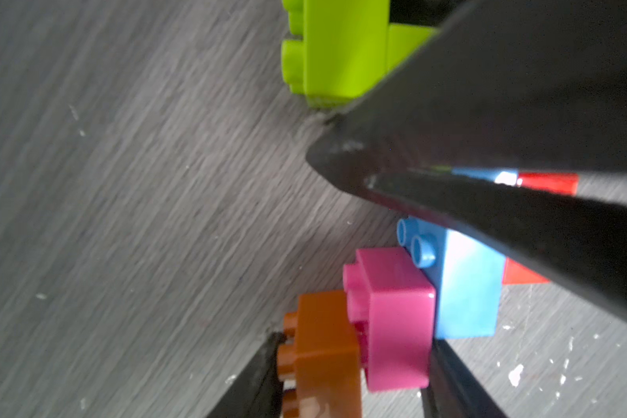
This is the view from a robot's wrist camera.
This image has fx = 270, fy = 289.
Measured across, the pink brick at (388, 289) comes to 2.5 centimeters.
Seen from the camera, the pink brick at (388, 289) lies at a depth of 7.7 centimeters.
